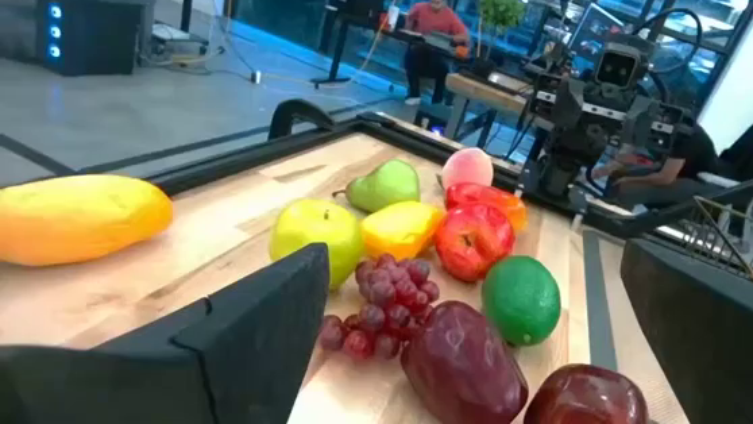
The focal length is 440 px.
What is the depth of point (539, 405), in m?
0.268
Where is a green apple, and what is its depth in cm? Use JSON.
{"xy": [316, 220], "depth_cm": 35.3}
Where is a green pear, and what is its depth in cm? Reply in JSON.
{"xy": [387, 187], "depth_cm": 50.3}
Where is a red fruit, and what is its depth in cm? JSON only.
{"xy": [475, 236], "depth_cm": 43.4}
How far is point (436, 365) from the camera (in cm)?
27.0
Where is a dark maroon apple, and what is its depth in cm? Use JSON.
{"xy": [460, 367], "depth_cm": 26.6}
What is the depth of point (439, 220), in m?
0.469
